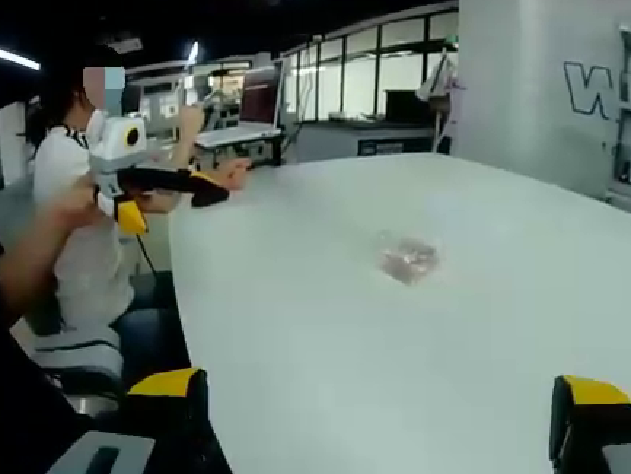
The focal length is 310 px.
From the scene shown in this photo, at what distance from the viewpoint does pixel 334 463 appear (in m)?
0.169

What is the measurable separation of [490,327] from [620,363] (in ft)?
0.534

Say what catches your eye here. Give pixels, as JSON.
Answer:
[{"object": "seated person", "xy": [98, 279]}]

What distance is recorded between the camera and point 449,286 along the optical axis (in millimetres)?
358

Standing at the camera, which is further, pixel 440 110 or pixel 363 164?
pixel 440 110

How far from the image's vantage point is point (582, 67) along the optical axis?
147.2 centimetres

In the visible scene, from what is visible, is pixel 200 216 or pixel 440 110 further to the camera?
pixel 440 110

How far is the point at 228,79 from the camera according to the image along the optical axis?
444.1 centimetres

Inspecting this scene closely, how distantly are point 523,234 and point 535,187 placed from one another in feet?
1.656

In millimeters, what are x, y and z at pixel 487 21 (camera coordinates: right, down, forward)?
(1464, -2007, 1973)

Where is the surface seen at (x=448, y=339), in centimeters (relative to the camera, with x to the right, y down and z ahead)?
(12.8, 10.3, 27.3)

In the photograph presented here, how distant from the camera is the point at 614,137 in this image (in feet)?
4.678

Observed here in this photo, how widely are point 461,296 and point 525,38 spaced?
8.935 ft

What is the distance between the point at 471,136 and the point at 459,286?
2.700 m

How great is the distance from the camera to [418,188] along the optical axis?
782 millimetres

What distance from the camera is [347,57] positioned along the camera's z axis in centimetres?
457.4

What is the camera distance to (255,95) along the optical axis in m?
1.025

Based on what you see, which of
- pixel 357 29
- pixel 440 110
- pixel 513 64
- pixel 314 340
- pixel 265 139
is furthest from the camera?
pixel 357 29
